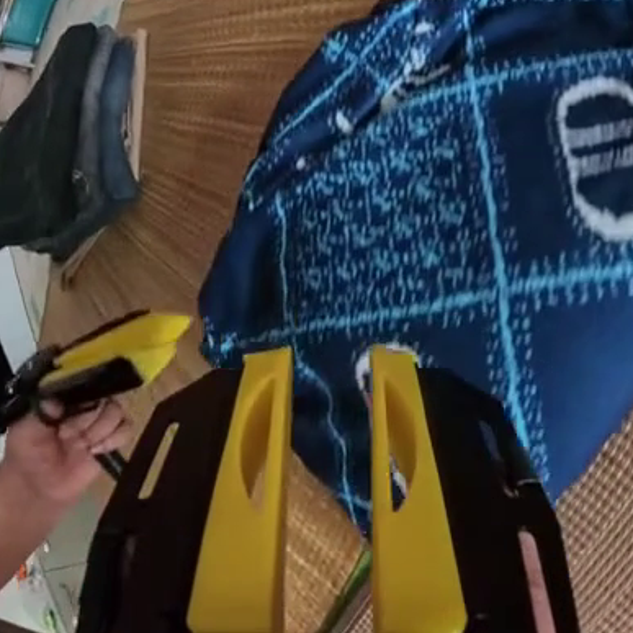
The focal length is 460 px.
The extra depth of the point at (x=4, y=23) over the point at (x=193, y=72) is 1053 mm.
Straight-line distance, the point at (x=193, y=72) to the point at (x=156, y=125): 101 mm.
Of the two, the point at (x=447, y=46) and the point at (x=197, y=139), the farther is the point at (x=197, y=139).
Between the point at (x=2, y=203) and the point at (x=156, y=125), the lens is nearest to the point at (x=156, y=125).
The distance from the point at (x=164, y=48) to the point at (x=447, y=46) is 521 mm.
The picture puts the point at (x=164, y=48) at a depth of 600 mm.
